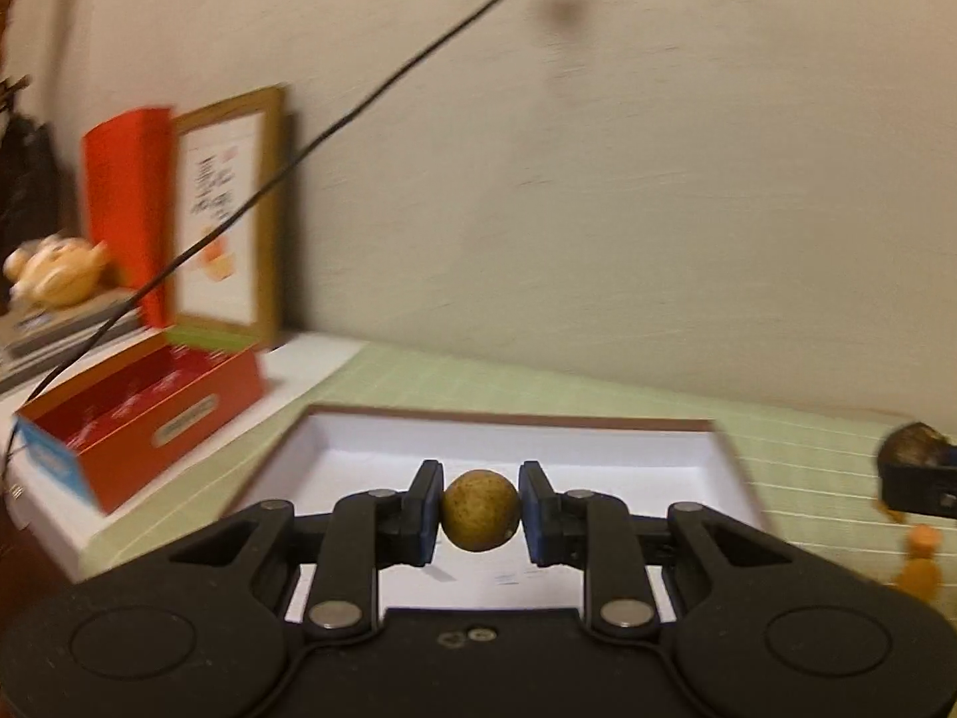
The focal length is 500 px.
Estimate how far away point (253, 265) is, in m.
0.606
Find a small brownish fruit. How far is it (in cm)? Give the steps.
Pixel: (481, 506)
Endpoints: (480, 469), (480, 551)
Span in pixels = 551 − 469 = 82 px
True span ≈ 2.3 cm
Depth = focal length × true span ÷ span in pixels = 500 × 2.3 ÷ 82 = 14.0 cm
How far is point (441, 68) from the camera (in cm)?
49.8
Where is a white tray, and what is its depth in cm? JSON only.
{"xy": [337, 451], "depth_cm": 41.0}
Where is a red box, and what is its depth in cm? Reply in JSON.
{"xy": [145, 382], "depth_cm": 50.8}
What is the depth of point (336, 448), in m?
0.410
